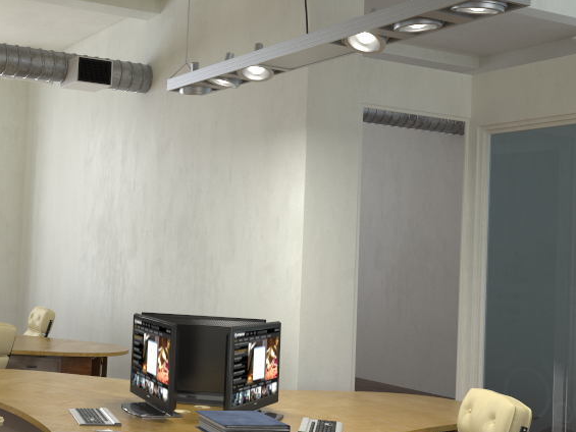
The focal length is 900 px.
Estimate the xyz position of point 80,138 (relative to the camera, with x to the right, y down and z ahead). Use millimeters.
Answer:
(-2652, -1006, 11371)

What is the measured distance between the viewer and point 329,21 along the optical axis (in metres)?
7.63

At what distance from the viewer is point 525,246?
8065mm

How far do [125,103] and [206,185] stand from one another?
2.18 m

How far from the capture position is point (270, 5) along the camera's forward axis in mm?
8001

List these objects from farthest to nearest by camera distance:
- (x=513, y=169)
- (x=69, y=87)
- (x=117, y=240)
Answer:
(x=117, y=240), (x=69, y=87), (x=513, y=169)

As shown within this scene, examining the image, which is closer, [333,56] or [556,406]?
[333,56]

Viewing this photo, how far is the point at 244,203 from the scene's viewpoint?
815cm

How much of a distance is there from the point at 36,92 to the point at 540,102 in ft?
24.8

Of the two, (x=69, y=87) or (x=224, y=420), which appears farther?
(x=69, y=87)

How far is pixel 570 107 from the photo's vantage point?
771 centimetres

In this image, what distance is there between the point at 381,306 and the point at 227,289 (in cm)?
572

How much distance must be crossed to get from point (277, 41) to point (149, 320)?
335cm

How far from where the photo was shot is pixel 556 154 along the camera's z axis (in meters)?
7.88

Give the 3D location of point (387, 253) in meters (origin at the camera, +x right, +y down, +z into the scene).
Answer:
(1.40, 0.54, 13.61)

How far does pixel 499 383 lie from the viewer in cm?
819

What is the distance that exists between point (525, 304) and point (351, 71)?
2410 mm

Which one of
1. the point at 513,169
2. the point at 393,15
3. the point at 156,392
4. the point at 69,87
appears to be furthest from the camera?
the point at 69,87

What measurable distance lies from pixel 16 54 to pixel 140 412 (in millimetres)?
4991

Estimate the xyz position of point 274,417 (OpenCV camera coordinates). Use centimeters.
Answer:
(-9, 118, 539)

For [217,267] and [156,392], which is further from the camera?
[217,267]

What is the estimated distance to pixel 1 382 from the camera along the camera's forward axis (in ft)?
19.6

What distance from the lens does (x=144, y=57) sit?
9.98 meters
